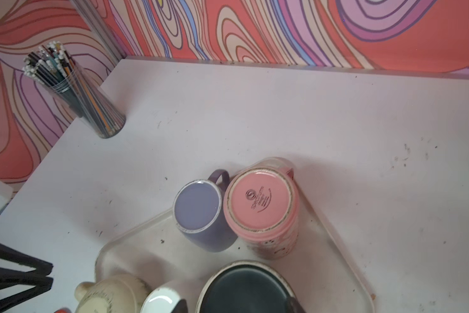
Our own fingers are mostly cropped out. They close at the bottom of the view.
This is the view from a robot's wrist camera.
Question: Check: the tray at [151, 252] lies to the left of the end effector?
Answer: Yes.

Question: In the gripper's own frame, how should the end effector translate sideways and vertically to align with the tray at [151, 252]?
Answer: Left: 14.0cm, down: 17.6cm.

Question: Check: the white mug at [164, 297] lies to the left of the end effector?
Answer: Yes.

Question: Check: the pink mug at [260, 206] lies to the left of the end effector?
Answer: No.

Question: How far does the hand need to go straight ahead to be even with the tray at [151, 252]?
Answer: 22.6cm.

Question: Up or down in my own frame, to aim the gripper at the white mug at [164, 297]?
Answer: Down.

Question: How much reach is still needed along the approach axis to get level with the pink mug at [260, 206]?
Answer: 14.0cm.

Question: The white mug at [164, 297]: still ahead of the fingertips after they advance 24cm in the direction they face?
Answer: No.

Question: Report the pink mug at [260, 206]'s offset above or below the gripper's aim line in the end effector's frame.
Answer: Down: 3.6cm.

